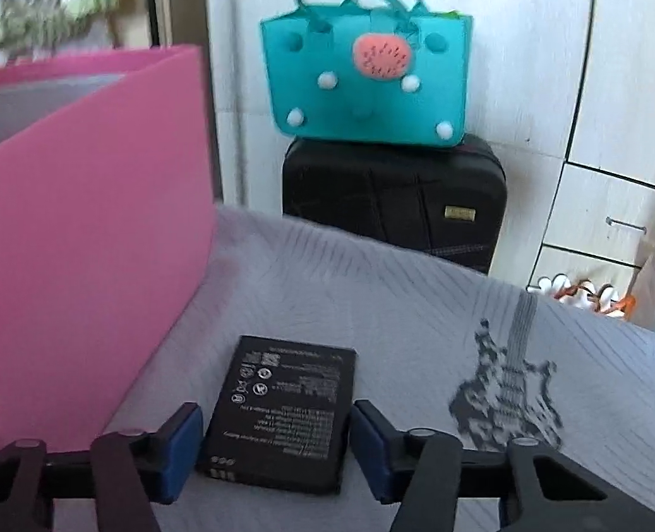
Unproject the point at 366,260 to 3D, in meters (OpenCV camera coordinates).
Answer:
(0.020, -0.003, 0.241)

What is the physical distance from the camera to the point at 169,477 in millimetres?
91

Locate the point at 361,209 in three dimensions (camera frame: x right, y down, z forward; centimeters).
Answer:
(5.3, -8.7, 72.5)

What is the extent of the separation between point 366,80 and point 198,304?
1.786ft

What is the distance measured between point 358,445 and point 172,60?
149 millimetres

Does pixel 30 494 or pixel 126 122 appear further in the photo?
pixel 126 122

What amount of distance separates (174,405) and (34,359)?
0.066 m

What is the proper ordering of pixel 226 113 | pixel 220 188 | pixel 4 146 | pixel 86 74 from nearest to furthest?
1. pixel 4 146
2. pixel 86 74
3. pixel 226 113
4. pixel 220 188

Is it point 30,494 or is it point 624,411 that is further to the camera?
point 624,411

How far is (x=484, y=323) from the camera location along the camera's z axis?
21.7 centimetres

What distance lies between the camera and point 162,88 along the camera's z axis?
0.158 m

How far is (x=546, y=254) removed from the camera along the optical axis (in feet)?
3.101

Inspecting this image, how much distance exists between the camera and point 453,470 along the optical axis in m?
0.079

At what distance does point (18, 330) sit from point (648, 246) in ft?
3.592

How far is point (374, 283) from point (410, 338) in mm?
37

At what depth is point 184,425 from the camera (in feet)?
0.362

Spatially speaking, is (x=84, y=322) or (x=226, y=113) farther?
(x=226, y=113)

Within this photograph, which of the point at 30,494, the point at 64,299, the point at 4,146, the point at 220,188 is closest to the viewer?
the point at 30,494

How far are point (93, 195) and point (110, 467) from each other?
0.288ft

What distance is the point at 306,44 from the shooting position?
63.7 cm

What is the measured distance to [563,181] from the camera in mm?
846

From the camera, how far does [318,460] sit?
147 millimetres

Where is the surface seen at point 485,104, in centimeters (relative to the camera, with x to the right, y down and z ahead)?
(29.5, -30.0, 80.4)
